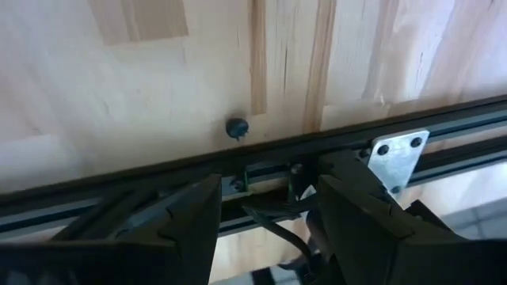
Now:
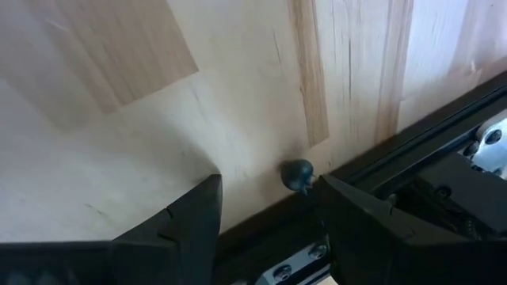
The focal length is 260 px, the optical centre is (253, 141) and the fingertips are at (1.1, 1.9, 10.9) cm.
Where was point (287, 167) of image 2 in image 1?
[230, 120]
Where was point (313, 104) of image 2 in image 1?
[257, 84]
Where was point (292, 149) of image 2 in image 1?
[238, 110]
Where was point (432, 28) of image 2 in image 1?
[346, 59]
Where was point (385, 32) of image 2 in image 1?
[311, 51]
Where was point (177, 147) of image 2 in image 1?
[165, 82]
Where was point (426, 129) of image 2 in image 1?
[340, 133]
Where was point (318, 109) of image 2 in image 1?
[260, 89]
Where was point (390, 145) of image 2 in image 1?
[310, 135]
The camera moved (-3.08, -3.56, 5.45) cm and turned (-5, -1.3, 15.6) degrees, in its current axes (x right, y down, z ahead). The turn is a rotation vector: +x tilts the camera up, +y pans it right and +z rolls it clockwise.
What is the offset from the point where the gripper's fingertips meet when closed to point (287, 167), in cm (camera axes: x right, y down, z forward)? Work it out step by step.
Same point in image 1: (230, 120)
Lens distortion: small
Without the rotation = (230, 120) rotated by (5, 1.3, -15.6) degrees = (228, 104)
Disparity in y = 104 - 167 = -63 px
Pixels from centre = 104 - 141 = -37 px
Depth = (focal length · move down - pixels from centre · move ahead) / disparity = (260 · (-3.56) - (-37) · 5.45) / (-63) = (-925.6 - (-201.65)) / (-63) = -723.95 / (-63) = 11.5 cm
Right of the camera = (x - centre x) · depth / focal length = (287 - 253) · 11.5 / 260 = 1.5 cm
Down from the camera = (y - centre y) · depth / focal length = (167 - 141) · 11.5 / 260 = 1.1 cm
From the fingertips = (right, down, depth) - fingertips = (1.5, 1.1, 11.5) - (1.1, 1.9, 10.9) = (0.4, -0.8, 0.6) cm
Between the fingers? maybe
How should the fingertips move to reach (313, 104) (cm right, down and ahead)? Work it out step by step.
Same point in image 1: (257, 84)
Lens distortion: small
Without the rotation = (257, 84) rotated by (5, 1.3, -15.6) degrees = (244, 60)
Disparity in x = 244 - 313 = -69 px
Pixels from centre = 244 - 253 = -9 px
Depth = (focal length · move right - pixels from centre · move ahead) / disparity = (260 · (-3.08) - (-9) · 5.45) / (-69) = (-800.8 - (-49.05)) / (-69) = -751.75 / (-69) = 10.9 cm
Right of the camera = (x - centre x) · depth / focal length = (313 - 253) · 10.9 / 260 = 2.5 cm
Down from the camera = (y - centre y) · depth / focal length = (104 - 141) · 10.9 / 260 = -1.6 cm
From the fingertips = (right, down, depth) - fingertips = (2.5, -1.6, 10.9) - (1.1, 1.9, 10.9) = (1.4, -3.5, 0.0) cm
Between the fingers? no
